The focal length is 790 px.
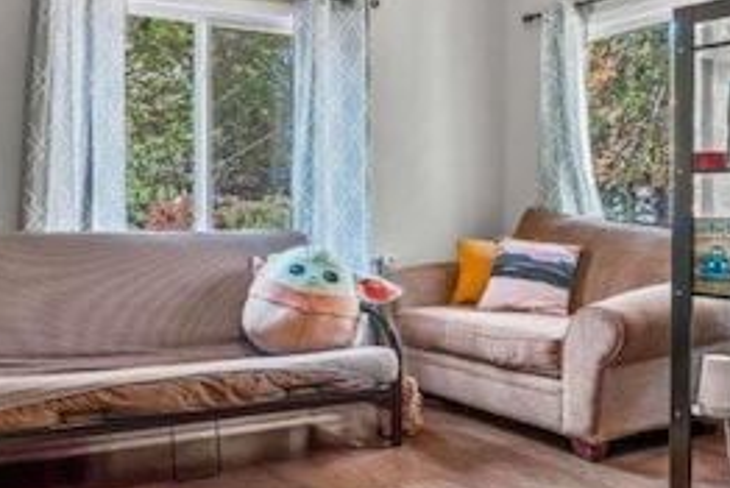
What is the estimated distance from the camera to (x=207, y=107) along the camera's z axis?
3762 millimetres

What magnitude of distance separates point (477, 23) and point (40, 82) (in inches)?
104

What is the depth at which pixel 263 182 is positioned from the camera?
3.98 metres

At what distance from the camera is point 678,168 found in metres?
2.34

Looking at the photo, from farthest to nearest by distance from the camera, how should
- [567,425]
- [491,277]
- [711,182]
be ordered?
[491,277] → [567,425] → [711,182]

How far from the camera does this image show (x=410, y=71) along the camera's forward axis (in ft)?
14.6

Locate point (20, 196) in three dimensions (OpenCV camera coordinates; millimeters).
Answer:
(-1457, -198, 3134)

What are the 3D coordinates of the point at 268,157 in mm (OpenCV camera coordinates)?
(-506, -446, 3987)

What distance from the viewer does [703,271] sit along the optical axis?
2318 millimetres

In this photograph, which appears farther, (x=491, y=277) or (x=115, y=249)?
(x=491, y=277)

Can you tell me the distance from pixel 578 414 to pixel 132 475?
5.59 feet

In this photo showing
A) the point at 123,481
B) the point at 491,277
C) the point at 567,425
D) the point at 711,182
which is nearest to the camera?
the point at 711,182

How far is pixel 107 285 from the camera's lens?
3.16 metres

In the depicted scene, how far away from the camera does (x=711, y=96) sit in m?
2.30

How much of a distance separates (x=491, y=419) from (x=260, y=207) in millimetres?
1467

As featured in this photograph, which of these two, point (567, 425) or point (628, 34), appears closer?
point (567, 425)

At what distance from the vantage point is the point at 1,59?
308cm

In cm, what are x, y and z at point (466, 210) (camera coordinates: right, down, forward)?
(55, -21, 473)

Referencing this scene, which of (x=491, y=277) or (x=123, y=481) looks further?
(x=491, y=277)

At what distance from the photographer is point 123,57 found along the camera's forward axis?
3.34 m

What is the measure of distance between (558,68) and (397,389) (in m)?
2.06

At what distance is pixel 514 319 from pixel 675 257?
1415 mm

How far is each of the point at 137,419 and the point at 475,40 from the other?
3046 mm
